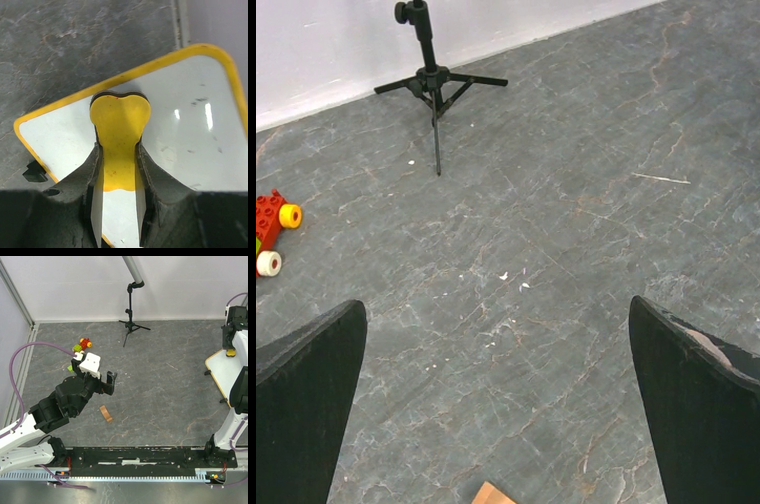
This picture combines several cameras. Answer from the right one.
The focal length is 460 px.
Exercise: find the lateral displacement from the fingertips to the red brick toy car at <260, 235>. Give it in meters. 0.257 meters left.
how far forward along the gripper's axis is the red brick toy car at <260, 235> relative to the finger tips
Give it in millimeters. Looks like 247 millimeters.
